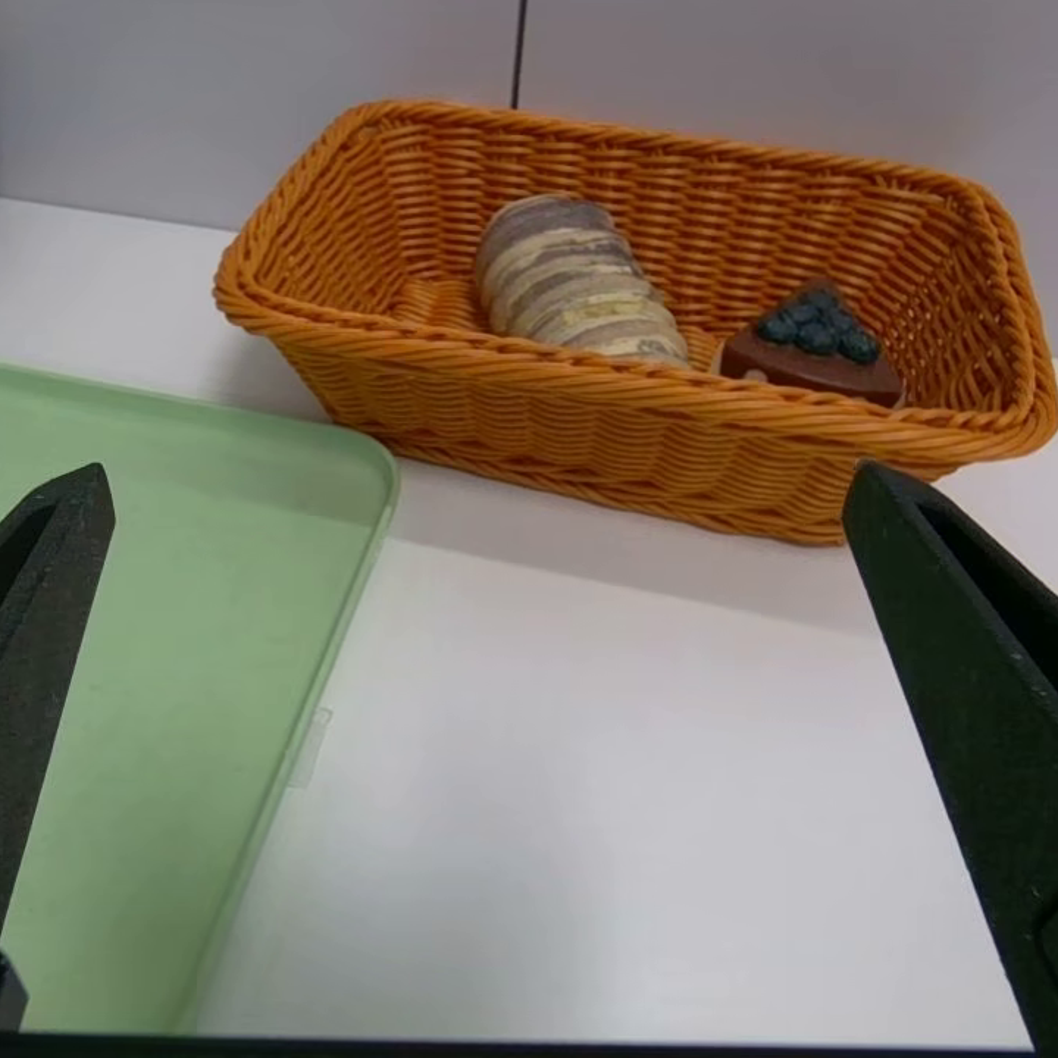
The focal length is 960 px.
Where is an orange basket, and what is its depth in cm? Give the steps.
Pixel: (688, 445)
Opposite edges: (220, 266), (1054, 381)
Size in pixels = sqrt((1054 - 220)**2 + (381 - 266)**2) = 842 px
True size ~ 29.5 cm
Depth = focal length * true size / size in pixels = 960 * 29.5 / 842 = 33.6 cm
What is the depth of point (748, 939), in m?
0.275
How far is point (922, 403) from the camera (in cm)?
38.0
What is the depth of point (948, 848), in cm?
29.5
